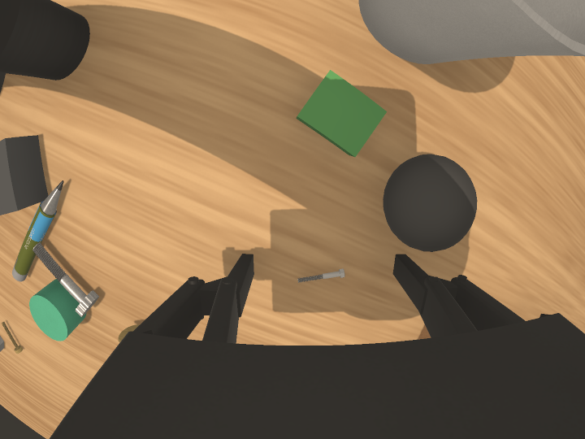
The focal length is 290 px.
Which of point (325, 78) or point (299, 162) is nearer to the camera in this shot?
point (325, 78)

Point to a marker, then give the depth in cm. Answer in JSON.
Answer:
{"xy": [36, 233], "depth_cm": 13.4}

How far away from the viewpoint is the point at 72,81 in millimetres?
122

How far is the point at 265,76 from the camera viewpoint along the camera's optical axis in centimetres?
12.8

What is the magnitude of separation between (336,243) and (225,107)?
0.089 meters

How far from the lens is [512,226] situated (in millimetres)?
153

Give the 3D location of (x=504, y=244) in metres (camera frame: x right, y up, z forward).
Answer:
(0.139, -0.016, 0.156)

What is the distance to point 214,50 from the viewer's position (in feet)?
0.404

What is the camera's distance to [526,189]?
0.146 metres

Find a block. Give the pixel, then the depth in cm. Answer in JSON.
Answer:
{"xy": [341, 114], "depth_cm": 12.1}

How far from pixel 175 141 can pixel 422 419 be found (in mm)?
146

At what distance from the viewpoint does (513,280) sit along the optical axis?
16.5 centimetres

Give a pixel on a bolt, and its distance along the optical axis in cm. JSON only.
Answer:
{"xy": [323, 276], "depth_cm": 15.4}

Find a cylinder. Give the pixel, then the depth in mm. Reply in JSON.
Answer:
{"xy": [55, 311], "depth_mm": 135}

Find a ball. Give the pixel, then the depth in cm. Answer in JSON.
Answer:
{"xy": [430, 202], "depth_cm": 10.4}

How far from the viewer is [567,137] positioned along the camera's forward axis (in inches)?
5.36

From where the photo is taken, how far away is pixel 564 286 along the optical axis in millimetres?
171

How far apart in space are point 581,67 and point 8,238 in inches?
17.93

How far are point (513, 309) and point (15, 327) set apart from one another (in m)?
0.432

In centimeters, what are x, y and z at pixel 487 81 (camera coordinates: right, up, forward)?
(11.1, 7.9, 12.8)
